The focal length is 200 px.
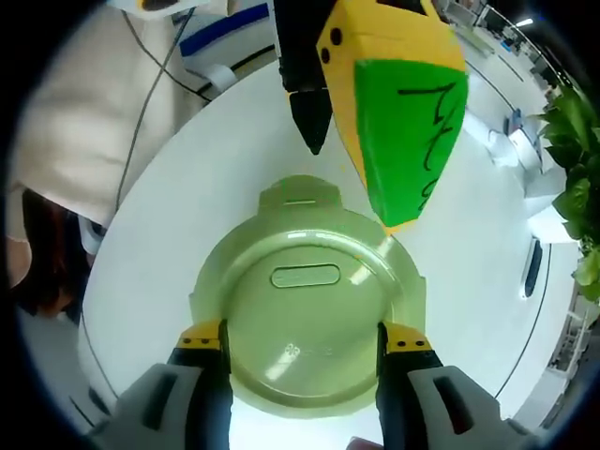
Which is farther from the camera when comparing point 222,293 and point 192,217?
point 192,217

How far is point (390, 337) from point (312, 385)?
74 mm

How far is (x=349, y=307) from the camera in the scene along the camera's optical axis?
4.75 inches

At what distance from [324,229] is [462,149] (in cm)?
27.1

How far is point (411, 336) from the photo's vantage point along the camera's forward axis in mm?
81

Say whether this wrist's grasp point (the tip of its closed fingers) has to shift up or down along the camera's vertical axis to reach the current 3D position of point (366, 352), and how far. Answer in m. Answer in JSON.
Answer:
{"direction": "down", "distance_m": 0.028}

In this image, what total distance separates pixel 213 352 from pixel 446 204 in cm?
26.5

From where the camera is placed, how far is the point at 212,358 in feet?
0.203

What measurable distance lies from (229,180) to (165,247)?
0.113 m

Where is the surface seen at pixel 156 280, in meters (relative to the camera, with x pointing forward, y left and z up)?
(0.185, 0.190, -0.061)

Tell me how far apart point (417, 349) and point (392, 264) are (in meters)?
0.061

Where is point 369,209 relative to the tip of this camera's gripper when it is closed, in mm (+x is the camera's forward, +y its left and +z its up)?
(73, -50, 78)

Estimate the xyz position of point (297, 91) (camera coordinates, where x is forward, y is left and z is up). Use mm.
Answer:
(93, 7, 80)

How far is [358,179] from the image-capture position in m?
0.205

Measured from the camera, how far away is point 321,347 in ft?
0.382

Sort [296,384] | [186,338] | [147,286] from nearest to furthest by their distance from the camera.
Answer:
[186,338] < [296,384] < [147,286]

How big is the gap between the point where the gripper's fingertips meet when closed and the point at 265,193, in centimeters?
9.0

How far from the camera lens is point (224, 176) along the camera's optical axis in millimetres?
204

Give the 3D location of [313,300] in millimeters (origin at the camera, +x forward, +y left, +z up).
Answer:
(121, -2, -44)

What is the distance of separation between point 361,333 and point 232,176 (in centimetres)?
19.7

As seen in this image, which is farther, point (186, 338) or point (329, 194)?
point (329, 194)

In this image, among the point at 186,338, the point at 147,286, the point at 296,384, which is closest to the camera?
the point at 186,338

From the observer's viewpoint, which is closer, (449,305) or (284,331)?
(284,331)

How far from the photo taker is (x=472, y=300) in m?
0.186

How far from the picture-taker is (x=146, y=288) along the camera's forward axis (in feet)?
0.599

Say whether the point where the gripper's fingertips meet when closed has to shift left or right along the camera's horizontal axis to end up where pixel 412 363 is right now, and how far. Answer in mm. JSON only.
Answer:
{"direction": "right", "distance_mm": 30}

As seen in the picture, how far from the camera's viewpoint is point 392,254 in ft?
0.398
